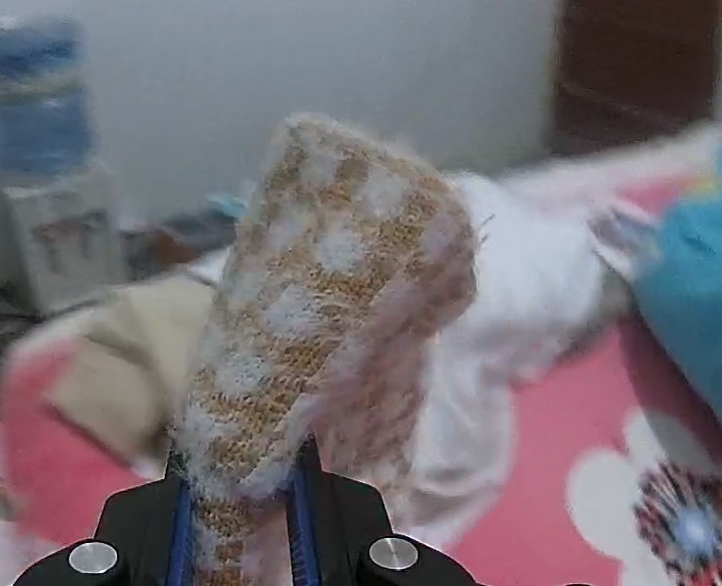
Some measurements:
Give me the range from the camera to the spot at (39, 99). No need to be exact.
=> I'd estimate 117 cm.
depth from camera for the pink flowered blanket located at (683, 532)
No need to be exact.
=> Depth: 36 cm.
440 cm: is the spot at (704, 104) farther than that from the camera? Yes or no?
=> no
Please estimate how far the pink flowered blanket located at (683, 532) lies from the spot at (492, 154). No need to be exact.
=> roughly 197 cm
